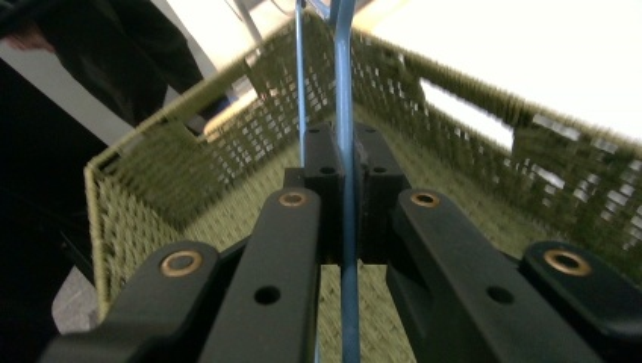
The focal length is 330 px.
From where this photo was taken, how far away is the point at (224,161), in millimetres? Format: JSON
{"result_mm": 363}
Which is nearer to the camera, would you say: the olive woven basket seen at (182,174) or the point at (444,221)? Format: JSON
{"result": "point at (444,221)"}
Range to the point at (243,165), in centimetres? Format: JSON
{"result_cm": 37.8}
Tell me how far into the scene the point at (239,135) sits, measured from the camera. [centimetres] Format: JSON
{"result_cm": 35.7}
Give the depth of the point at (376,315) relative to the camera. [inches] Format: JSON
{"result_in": 9.6}
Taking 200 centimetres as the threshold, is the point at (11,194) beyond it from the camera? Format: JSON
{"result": false}
